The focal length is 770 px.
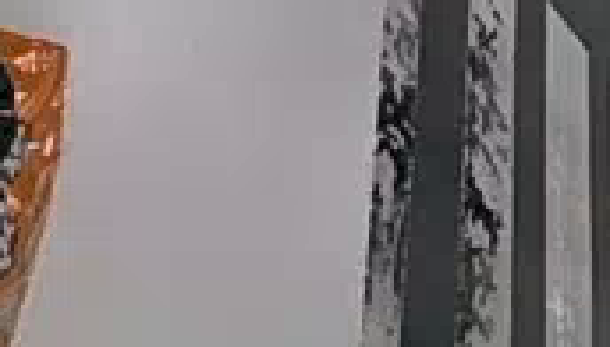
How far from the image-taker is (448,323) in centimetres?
232.8

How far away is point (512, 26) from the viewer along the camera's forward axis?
9.740 feet

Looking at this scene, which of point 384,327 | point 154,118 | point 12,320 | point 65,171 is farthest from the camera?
point 384,327

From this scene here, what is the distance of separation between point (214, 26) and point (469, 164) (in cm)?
217.4

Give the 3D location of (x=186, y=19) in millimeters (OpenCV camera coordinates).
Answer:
(-69, -89, 437)

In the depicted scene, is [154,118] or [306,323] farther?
[306,323]

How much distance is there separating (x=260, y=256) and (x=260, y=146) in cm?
6.8

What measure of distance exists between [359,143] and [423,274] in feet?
5.601

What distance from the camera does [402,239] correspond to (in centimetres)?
215.1

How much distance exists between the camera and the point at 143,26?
410 mm

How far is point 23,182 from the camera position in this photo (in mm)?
288

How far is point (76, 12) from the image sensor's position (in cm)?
37.2

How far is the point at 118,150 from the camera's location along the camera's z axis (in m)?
0.391

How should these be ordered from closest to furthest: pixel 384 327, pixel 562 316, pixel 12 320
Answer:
1. pixel 12 320
2. pixel 384 327
3. pixel 562 316

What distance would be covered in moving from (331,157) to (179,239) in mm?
161

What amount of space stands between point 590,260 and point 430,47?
5.110ft

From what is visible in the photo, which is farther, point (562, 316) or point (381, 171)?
point (562, 316)

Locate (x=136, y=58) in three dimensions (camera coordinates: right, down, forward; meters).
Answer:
(-0.090, -0.062, 0.404)

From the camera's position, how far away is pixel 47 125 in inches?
12.13

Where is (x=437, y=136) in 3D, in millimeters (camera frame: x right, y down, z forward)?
(399, -117, 2378)

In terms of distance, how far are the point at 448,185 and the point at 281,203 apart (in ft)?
6.437

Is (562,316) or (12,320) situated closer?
(12,320)

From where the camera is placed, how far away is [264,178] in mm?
483
